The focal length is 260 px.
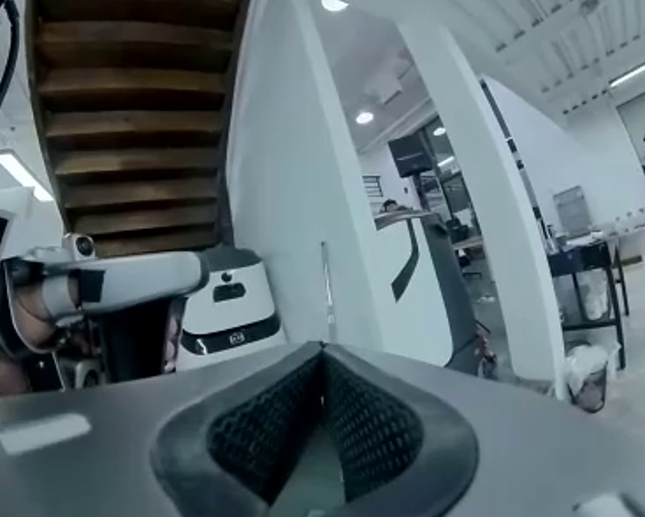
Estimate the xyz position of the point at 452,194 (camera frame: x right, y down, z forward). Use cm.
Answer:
(386.8, -182.0, 721.7)

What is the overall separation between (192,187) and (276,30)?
50.77 inches

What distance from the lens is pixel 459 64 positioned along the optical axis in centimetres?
116.0

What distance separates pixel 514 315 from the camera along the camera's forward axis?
123.6 centimetres

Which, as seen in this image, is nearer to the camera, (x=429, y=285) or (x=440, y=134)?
(x=429, y=285)

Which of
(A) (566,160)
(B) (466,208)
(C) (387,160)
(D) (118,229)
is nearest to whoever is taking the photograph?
(D) (118,229)

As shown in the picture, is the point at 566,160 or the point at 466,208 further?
the point at 466,208

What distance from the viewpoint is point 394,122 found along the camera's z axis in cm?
761.8

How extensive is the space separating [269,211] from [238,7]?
1244 mm

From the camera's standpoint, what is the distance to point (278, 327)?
4.746 feet

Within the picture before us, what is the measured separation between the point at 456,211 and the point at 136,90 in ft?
25.92

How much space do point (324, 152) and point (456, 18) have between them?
2.08 metres

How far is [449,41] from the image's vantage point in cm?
118.8

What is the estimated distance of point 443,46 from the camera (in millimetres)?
1166

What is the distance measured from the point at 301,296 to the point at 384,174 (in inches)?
321.78

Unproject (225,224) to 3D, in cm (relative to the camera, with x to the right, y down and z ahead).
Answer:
(-90.3, -30.5, 238.3)

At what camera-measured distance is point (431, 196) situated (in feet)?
25.59

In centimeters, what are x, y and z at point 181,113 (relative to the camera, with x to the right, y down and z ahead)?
(-94.9, -93.5, 147.9)

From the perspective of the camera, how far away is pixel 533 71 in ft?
7.94

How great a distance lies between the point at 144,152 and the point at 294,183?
1.22 meters

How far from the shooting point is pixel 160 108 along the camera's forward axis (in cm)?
140.7

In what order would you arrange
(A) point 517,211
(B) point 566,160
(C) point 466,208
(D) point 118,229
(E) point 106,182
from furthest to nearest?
1. (C) point 466,208
2. (B) point 566,160
3. (D) point 118,229
4. (E) point 106,182
5. (A) point 517,211

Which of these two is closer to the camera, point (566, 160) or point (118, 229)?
point (118, 229)
